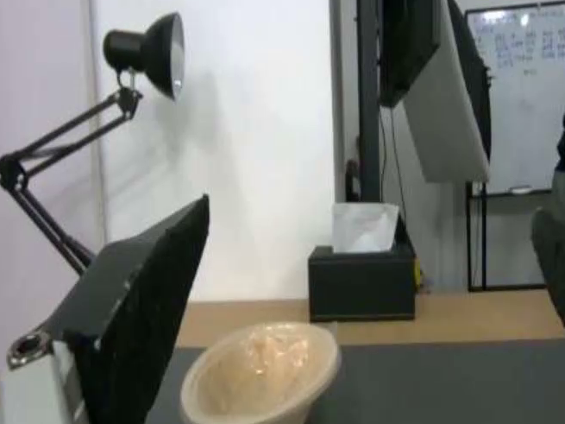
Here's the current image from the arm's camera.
Question: Distance from camera: which is greater, the black tissue box or the beige shallow bowl?
Answer: black tissue box

Question: How long is the black tissue box, measured along its longest visible side in metres? Leave out the unit.
Answer: 0.19

